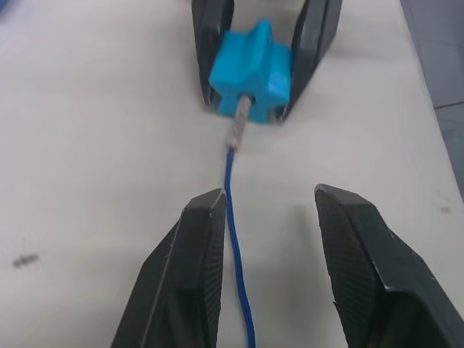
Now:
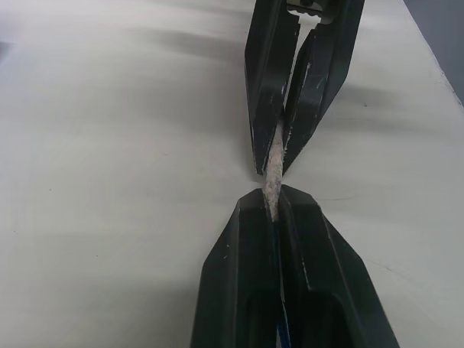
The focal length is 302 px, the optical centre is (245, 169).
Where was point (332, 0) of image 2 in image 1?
out of view
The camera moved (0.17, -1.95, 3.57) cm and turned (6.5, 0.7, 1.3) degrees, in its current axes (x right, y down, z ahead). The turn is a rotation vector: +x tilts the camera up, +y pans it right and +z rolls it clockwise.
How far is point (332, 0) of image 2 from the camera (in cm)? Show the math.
In image 1: out of view, so can't triangulate
Depth: about 9.6 cm
